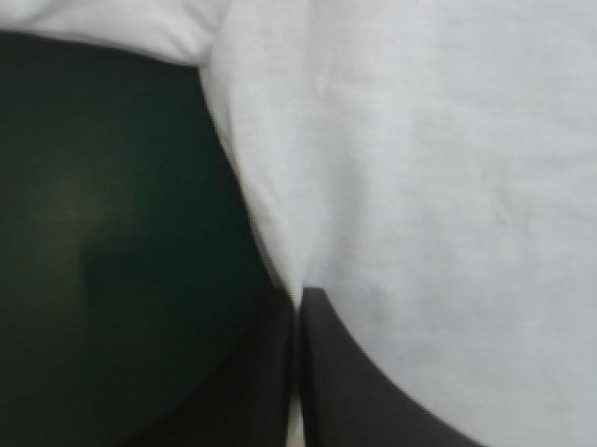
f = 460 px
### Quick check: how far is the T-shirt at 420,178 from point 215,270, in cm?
6 cm.

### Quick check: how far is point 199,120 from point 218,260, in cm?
4 cm.

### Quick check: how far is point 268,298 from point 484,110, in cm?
7 cm.

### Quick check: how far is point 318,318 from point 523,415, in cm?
8 cm.

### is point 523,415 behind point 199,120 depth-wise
Yes.

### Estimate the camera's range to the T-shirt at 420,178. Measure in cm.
12 cm.

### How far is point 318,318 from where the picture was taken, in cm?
10 cm.

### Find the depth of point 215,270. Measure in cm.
12 cm.

